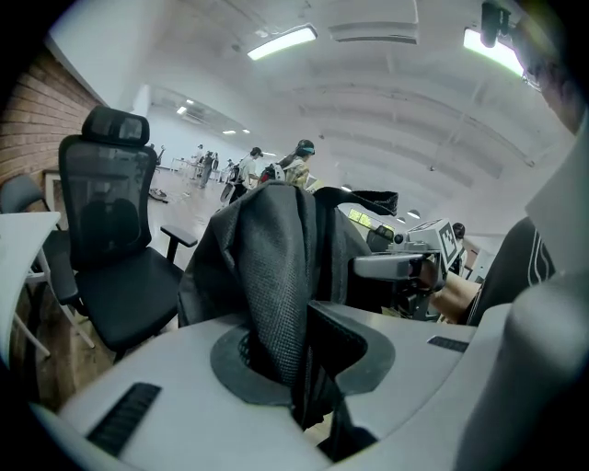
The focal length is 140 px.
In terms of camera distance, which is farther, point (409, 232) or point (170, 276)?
point (170, 276)

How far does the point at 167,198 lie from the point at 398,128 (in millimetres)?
5431

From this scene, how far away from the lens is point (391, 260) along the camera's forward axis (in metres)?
0.14

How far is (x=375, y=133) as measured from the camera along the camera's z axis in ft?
9.28

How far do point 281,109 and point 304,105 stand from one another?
61.7 centimetres

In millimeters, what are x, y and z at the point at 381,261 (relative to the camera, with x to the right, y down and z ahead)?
(96, 31, 138)

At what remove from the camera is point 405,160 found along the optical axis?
120.99 inches

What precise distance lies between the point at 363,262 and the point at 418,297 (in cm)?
11.9

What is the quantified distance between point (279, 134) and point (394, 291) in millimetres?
4338

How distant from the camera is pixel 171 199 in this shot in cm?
241.9

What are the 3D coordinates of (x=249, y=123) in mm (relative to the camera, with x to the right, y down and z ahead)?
(-1107, -2741, 2817)

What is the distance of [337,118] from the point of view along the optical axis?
2926mm

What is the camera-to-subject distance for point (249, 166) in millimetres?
2392

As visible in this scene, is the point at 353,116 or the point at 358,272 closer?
the point at 358,272

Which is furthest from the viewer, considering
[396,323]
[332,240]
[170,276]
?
[170,276]

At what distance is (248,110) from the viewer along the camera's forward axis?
255.8cm

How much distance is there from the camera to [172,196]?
253.6cm
